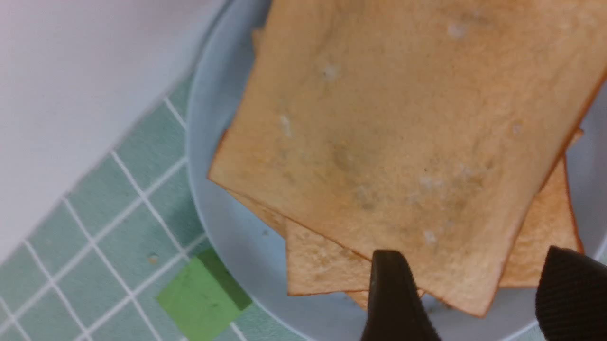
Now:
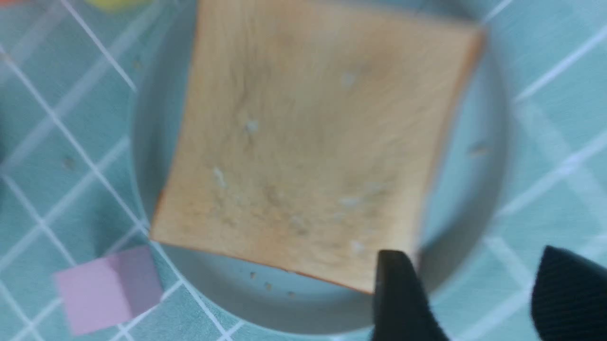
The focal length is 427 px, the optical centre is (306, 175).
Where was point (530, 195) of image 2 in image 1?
out of view
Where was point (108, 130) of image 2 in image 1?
out of view
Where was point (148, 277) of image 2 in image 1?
out of view
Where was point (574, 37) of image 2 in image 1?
out of view
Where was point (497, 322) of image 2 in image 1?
out of view
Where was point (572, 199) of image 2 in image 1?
out of view
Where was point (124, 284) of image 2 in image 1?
out of view
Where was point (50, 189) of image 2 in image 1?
out of view
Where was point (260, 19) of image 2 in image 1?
out of view
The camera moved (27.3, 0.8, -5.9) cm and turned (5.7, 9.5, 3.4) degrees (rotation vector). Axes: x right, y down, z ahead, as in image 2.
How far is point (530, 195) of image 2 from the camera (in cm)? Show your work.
Match in image 1: out of view, so can't triangulate
Depth by eye ≈ 21.3 cm
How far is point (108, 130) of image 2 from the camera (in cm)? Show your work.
Match in image 1: out of view, so can't triangulate
Depth by eye ≈ 24.4 cm
